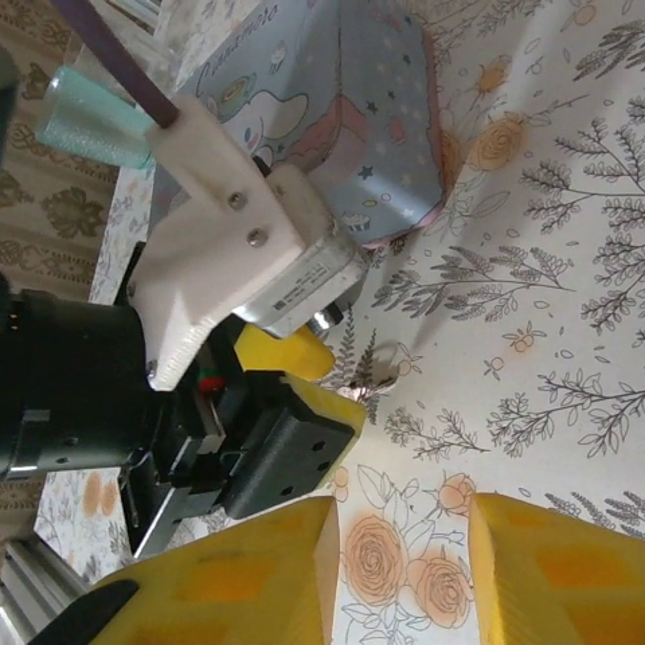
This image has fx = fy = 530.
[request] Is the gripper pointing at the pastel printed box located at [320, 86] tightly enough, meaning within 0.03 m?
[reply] No
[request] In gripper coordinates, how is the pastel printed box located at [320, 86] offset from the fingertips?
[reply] 0.033 m to the left, 0.068 m up, 0.174 m forward
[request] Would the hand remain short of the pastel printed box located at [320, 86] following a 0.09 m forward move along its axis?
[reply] Yes
